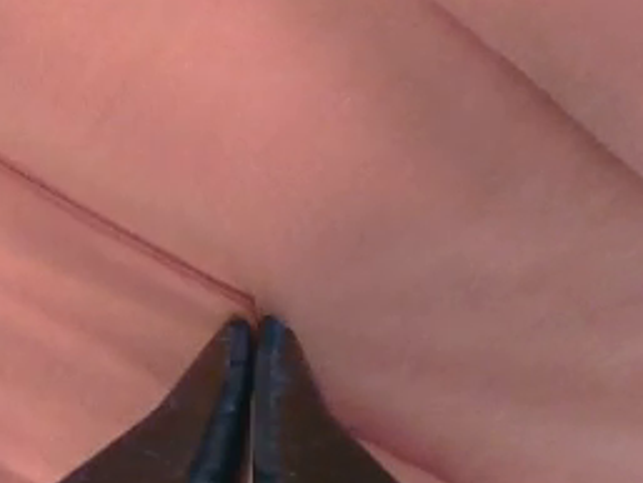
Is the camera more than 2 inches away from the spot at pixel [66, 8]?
Yes.
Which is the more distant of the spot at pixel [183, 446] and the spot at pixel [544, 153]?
The spot at pixel [544, 153].
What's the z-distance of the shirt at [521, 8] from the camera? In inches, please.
Around 4.7 inches.
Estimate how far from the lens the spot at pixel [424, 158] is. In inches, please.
Around 5.2 inches.
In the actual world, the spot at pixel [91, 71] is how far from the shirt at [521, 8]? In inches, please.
Around 2.1 inches.
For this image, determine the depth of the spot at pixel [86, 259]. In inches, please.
Around 5.5 inches.
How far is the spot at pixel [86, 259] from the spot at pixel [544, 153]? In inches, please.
Around 2.6 inches.
